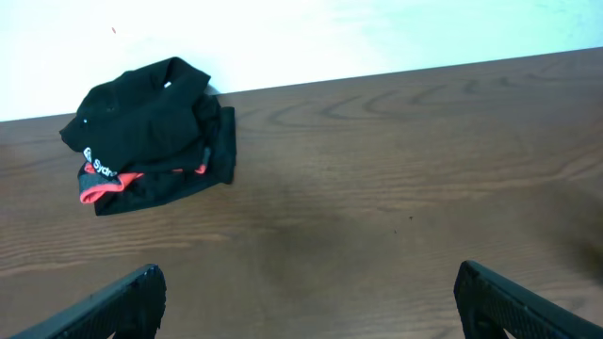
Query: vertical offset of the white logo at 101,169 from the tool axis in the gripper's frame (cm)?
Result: 11 down
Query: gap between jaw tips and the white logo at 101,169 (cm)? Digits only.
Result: 42
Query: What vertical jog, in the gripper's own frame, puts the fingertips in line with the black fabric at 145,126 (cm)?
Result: 6 down
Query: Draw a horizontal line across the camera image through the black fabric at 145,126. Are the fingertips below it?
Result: yes
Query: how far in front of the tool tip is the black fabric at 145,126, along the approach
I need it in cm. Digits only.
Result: 35
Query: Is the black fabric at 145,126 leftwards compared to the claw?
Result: yes
